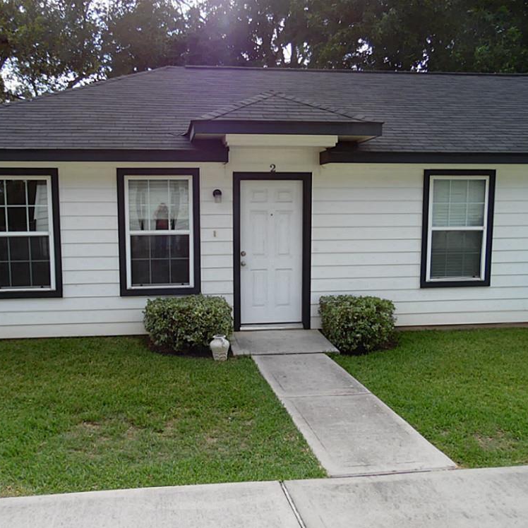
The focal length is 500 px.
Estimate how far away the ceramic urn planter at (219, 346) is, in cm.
551.2
